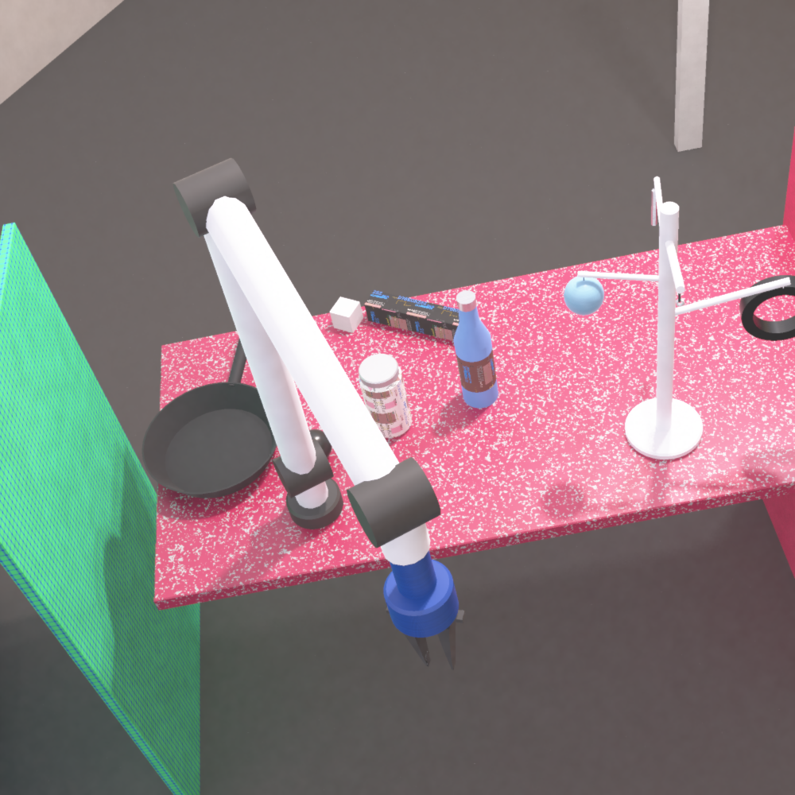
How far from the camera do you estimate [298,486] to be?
1763 millimetres

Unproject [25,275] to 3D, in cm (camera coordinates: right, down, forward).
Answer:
(-62.1, -20.3, 194.3)

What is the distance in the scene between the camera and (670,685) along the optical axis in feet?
7.88

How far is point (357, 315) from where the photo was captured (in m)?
2.11

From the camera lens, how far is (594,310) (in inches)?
64.35

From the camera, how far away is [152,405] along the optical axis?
10.356 feet

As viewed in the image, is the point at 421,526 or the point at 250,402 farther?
the point at 250,402

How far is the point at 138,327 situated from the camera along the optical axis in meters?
3.37

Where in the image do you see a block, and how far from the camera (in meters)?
(347,315), 2.091 meters

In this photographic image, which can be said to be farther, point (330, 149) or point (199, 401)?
point (330, 149)

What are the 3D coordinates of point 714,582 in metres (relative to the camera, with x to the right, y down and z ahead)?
(0.691, 0.403, 2.543)

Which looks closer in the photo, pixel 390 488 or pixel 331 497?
pixel 390 488

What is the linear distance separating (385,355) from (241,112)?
2.38m

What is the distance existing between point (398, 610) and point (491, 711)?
126.5 centimetres

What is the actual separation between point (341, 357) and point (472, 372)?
29.6 cm

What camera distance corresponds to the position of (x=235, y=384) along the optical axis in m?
2.02

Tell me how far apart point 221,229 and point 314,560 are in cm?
67.8

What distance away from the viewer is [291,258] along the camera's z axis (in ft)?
11.36

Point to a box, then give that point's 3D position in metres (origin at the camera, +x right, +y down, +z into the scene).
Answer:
[412, 315], at (0.026, -0.146, 2.062)
